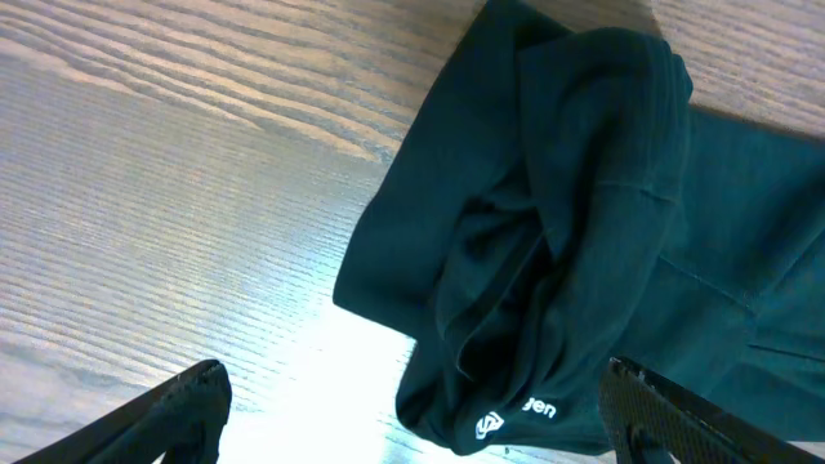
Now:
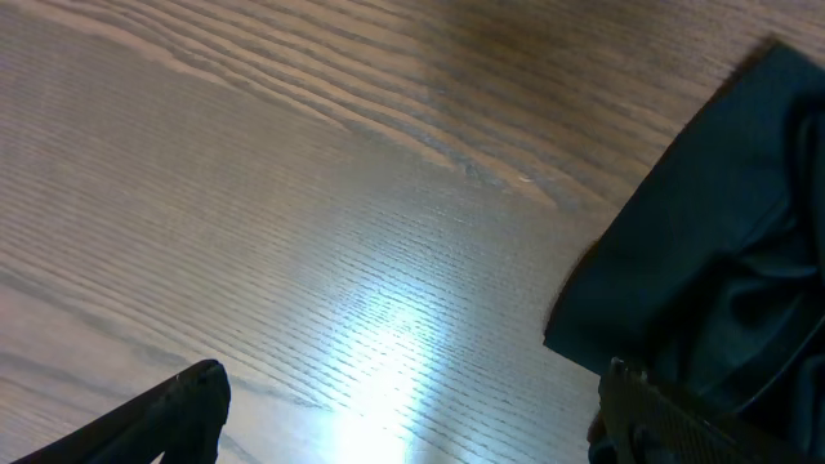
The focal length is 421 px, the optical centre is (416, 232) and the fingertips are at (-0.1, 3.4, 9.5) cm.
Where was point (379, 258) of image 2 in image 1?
[306, 255]
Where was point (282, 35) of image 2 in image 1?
[182, 35]
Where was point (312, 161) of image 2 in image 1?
[228, 163]
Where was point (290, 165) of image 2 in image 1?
[206, 169]
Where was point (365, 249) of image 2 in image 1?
[291, 247]
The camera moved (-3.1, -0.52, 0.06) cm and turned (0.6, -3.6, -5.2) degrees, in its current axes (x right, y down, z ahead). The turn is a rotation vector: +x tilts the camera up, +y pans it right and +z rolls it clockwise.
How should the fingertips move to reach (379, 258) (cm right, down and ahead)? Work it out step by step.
Same point in image 1: (306, 255)
Lens distortion: small
With the camera's turn undone = (306, 255) rotated by (-0.6, 3.6, 5.2) degrees = (332, 250)
Parallax in x = 332 - 379 = -47 px
Pixels from centre = 332 - 416 = -84 px
Depth = (focal length * move right - pixels from centre * move ahead) / parallax = (421 * (-3.1) - (-84) * 0.06) / (-47) = (-1305.1 - (-5.04)) / (-47) = -1300.06 / (-47) = 27.7 cm
Right of the camera = (x - centre x) * depth / focal length = (379 - 416) * 27.7 / 421 = -2.4 cm
Down from the camera = (y - centre y) * depth / focal length = (258 - 232) * 27.7 / 421 = 1.7 cm
From the fingertips = (right, down, depth) - fingertips = (-2.4, 1.7, 27.7) - (-0.1, 3.4, 9.5) = (-2.3, -1.7, 18.2) cm
Between the fingers? no
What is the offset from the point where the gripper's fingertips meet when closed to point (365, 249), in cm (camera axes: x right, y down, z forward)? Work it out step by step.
Same point in image 1: (291, 247)
Lens distortion: small
With the camera's turn undone = (291, 247) rotated by (-0.6, 3.6, 5.2) degrees = (318, 241)
Parallax in x = 318 - 365 = -47 px
Pixels from centre = 318 - 416 = -98 px
Depth = (focal length * move right - pixels from centre * move ahead) / parallax = (421 * (-3.1) - (-98) * 0.06) / (-47) = (-1305.1 - (-5.88)) / (-47) = -1299.22 / (-47) = 27.6 cm
Right of the camera = (x - centre x) * depth / focal length = (365 - 416) * 27.6 / 421 = -3.3 cm
Down from the camera = (y - centre y) * depth / focal length = (249 - 232) * 27.6 / 421 = 1.1 cm
From the fingertips = (right, down, depth) - fingertips = (-3.3, 1.1, 27.6) - (-0.1, 3.4, 9.5) = (-3.2, -2.3, 18.1) cm
Between the fingers? no
